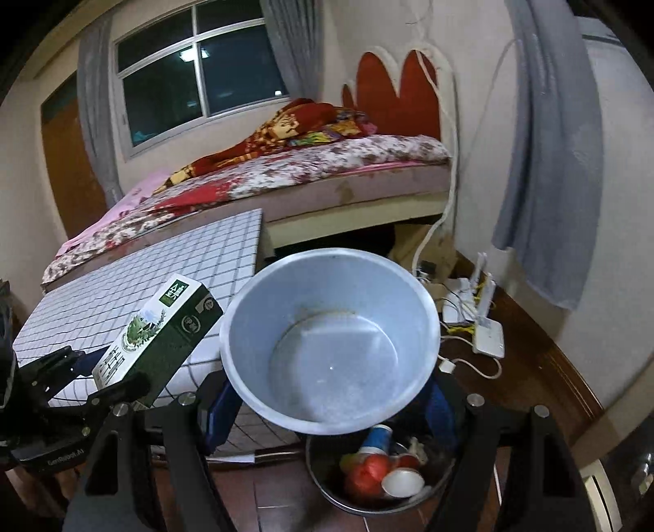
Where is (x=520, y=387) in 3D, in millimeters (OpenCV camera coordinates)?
(557, 302, 524)

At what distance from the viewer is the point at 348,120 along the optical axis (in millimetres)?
1291

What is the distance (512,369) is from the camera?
0.578 metres

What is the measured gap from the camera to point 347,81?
57.02 inches

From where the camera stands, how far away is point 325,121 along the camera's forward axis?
4.136ft

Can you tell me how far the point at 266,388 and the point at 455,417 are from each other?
3.04 inches

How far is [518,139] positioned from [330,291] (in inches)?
22.74

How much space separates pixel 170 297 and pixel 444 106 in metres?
0.990

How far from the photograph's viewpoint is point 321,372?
112 mm

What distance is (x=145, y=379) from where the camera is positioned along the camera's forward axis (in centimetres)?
13.2

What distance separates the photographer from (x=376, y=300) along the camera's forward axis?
0.117 metres

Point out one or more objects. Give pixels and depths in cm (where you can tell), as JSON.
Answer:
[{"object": "round bin", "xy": [368, 510]}, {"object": "bed", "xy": [327, 172], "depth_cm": 73.0}, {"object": "white router", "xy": [489, 336], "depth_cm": 65.5}, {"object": "blue paper cup", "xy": [376, 440], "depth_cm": 41.3}, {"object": "grey curtain", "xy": [552, 164]}]

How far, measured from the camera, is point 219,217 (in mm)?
711

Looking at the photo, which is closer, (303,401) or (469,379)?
(303,401)

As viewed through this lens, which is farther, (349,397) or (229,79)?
(229,79)

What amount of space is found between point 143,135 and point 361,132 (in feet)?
6.330

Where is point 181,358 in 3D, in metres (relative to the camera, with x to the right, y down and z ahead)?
(-0.111, 0.057, 0.160)
